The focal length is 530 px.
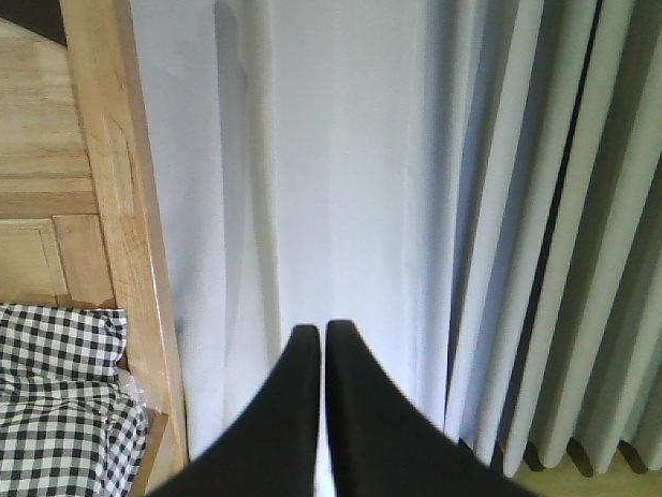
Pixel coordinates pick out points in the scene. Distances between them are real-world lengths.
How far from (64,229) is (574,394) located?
3.385 ft

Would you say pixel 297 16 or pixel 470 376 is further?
pixel 470 376

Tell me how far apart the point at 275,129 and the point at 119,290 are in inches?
12.45

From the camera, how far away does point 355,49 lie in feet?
2.445

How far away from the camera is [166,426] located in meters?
0.834

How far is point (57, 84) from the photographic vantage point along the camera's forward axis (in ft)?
2.083

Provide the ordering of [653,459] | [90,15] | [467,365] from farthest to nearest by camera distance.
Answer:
1. [653,459]
2. [467,365]
3. [90,15]

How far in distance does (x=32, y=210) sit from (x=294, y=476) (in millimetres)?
756

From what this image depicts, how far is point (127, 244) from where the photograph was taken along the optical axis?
28.37 inches

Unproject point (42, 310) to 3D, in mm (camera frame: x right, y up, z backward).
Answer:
(-408, -88, -755)

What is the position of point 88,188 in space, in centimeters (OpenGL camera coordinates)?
(-31.7, 7.9, -69.1)

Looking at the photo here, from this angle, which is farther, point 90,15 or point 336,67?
point 336,67

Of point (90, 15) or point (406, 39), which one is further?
point (406, 39)

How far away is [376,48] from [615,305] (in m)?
0.758

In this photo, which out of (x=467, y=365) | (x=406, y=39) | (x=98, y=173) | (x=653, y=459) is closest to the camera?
(x=98, y=173)

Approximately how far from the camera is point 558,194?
0.938m

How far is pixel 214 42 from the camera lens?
74.3cm

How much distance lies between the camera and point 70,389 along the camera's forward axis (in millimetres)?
715

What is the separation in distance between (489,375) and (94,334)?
777 mm

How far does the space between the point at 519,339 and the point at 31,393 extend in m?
0.855

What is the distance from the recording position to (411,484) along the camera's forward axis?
0.207 ft

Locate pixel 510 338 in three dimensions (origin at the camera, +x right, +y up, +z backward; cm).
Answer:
(35.3, -17.7, -107.0)

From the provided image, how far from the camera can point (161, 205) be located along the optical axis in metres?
0.818
